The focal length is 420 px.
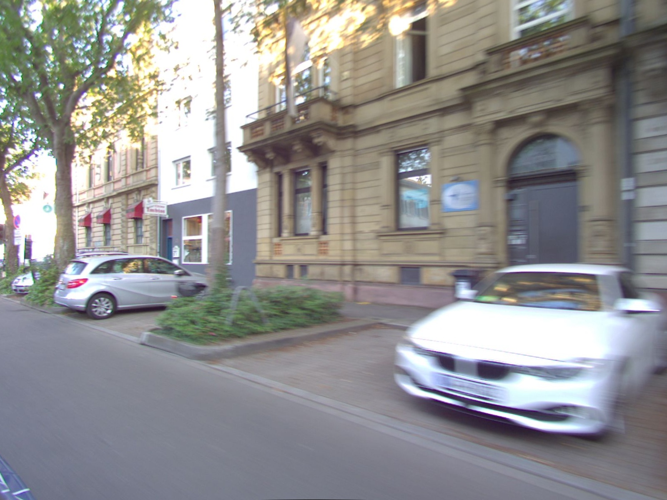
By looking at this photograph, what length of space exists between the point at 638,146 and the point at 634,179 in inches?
23.5

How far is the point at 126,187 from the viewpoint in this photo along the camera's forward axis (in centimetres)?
2380

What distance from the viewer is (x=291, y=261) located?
13.9 m

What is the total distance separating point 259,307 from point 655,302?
17.4 feet

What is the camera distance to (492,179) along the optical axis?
31.3 ft

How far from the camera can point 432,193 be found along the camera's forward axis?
426 inches

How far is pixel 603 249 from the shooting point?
8041 millimetres

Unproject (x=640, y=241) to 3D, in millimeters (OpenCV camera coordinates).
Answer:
(5599, -152, 7823)

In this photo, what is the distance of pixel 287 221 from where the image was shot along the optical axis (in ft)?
47.1

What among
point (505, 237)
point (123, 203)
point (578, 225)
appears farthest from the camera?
point (123, 203)

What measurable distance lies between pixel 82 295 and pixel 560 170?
1114cm

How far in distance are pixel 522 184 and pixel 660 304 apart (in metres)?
5.87

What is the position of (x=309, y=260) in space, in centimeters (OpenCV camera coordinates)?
(-79, 32, 1328)

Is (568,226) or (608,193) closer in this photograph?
(608,193)

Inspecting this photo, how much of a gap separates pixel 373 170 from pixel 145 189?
1514cm

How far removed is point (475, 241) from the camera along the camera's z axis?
33.1 ft

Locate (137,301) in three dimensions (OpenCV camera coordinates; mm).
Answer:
(-5100, 1301, 10625)

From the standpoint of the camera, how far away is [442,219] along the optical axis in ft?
34.8

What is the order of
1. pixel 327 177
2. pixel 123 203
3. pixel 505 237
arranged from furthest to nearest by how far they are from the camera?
pixel 123 203, pixel 327 177, pixel 505 237

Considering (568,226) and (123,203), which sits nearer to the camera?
(568,226)

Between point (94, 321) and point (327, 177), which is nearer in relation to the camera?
point (94, 321)

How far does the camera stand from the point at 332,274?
12707 mm

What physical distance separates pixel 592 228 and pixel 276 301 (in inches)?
246
